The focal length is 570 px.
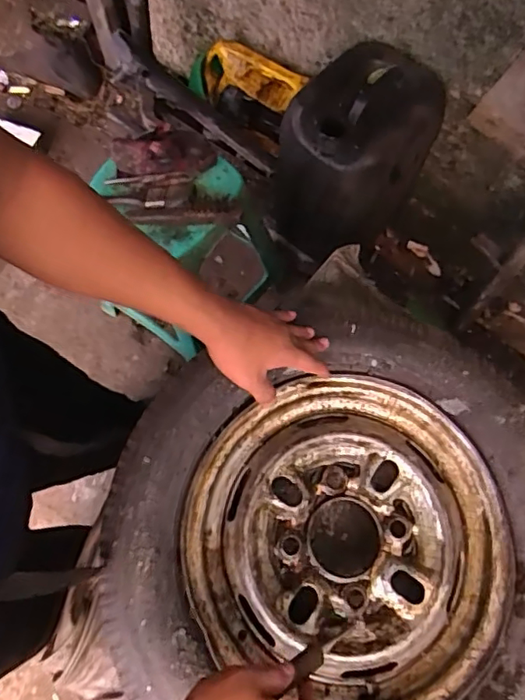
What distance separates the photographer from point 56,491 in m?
1.28

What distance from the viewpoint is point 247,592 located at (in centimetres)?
61.0

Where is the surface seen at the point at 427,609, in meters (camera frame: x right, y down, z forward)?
(0.161, 0.245, 0.594)

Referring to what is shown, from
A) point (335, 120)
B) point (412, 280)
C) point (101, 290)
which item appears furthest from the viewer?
point (412, 280)

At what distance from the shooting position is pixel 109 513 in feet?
2.08

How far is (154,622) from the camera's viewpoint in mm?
589

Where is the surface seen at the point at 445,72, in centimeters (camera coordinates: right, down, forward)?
(33.1, -50.8, 95.9)

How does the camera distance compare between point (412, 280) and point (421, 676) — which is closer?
point (421, 676)

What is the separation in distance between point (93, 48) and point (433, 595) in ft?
4.85

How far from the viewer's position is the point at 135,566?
1.979 ft

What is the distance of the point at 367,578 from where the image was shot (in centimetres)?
61.9

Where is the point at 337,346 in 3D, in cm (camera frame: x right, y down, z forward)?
(8.6, -0.9, 65.7)

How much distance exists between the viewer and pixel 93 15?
1.40 m

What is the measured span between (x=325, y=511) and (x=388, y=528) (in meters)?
0.12

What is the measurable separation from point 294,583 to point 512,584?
0.709 ft

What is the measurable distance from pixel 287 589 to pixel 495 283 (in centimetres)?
66.3

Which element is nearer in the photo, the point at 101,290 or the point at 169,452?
the point at 101,290

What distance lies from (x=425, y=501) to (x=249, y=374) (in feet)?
0.78

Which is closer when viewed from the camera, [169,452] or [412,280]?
[169,452]

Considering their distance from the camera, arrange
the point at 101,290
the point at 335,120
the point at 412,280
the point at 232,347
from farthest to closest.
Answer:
the point at 412,280 → the point at 335,120 → the point at 232,347 → the point at 101,290

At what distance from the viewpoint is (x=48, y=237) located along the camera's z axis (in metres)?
0.41

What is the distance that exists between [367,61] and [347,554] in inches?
31.37

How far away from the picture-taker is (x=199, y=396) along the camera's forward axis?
2.130 feet
